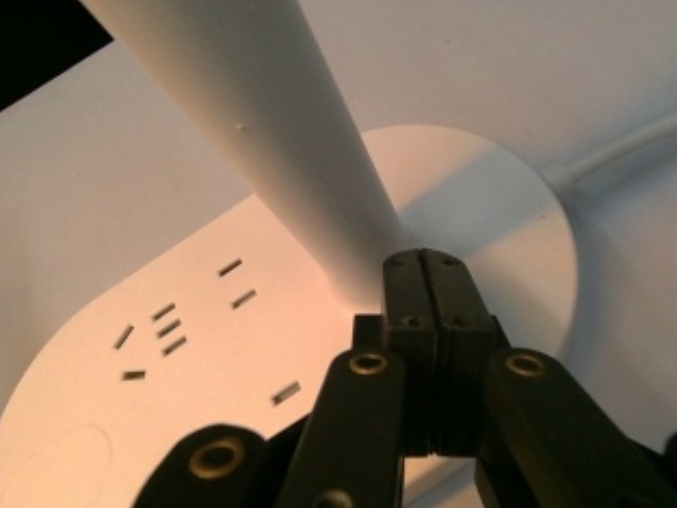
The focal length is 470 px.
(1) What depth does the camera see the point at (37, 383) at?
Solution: 15.1cm.
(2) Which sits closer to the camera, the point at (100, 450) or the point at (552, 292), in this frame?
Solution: The point at (552, 292).
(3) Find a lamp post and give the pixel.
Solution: (271, 113)
